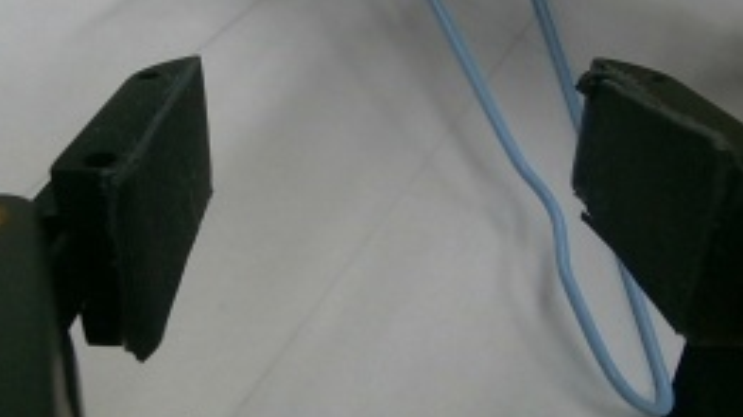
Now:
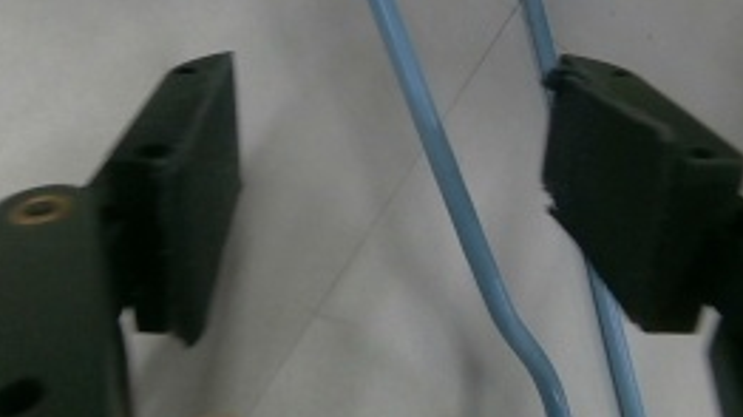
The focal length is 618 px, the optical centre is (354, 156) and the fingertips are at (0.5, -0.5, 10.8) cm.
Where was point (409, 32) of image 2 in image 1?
[457, 37]
